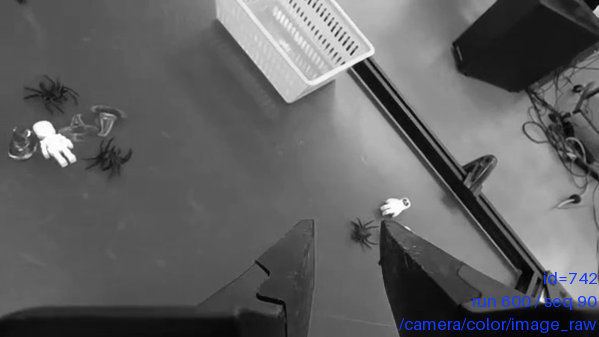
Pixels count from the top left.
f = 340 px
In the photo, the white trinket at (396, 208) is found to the right of the gripper.
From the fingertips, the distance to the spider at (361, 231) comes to 0.231 m.
